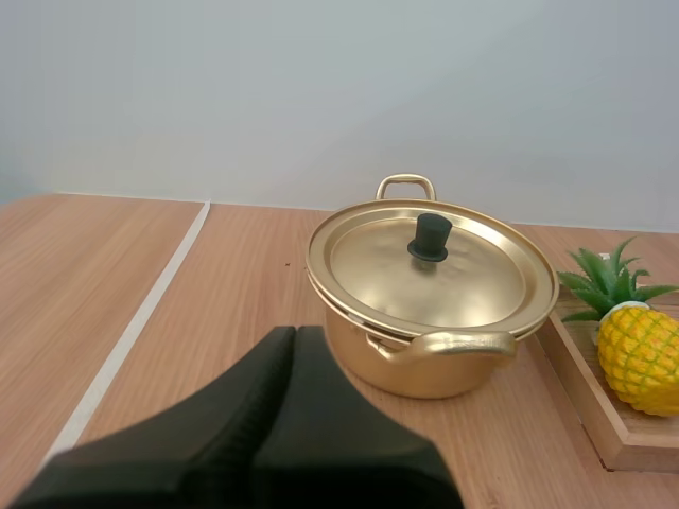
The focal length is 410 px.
Query: Of the spot at (213, 326) and the spot at (351, 157), which sits deeper in the scene?
Result: The spot at (351, 157).
Query: Tell me the distance between the camera and the spot at (344, 322). [centimetres]
Result: 25 centimetres.
Query: Compute the norm of the vector from the spot at (156, 426) to the spot at (344, 322). [centimetres]
Result: 19 centimetres.
Query: which of the spot at (123, 357) and the spot at (175, 136) does the camera see from farther away
Result: The spot at (175, 136).
Query: Please tell me the depth of the spot at (70, 71) as seen from the camera. [centimetres]
Result: 41 centimetres.
Query: Estimate depth: the spot at (156, 426). [centimetres]
Result: 6 centimetres.
